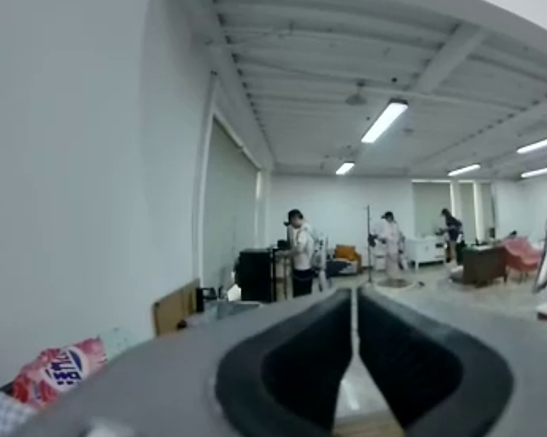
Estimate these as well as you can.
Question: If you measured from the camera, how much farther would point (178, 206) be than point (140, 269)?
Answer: 40 centimeters.

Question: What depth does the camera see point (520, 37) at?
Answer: 69 centimeters.

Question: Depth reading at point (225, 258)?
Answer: 332 centimeters.

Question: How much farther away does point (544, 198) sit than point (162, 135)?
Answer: 143 centimeters.

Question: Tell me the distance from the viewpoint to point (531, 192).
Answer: 308 centimeters.

